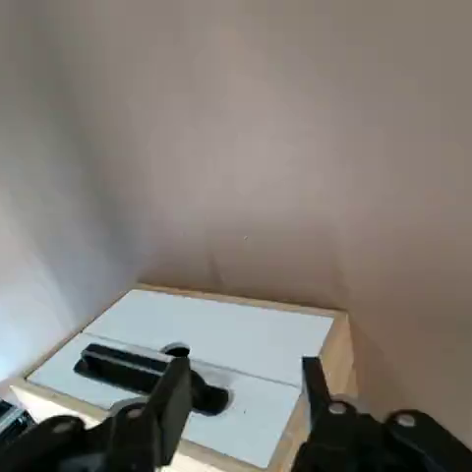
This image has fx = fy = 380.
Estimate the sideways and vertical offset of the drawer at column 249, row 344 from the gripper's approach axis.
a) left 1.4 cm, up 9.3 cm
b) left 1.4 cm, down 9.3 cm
b
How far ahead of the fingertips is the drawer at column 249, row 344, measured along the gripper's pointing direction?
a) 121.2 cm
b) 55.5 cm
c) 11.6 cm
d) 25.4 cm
d
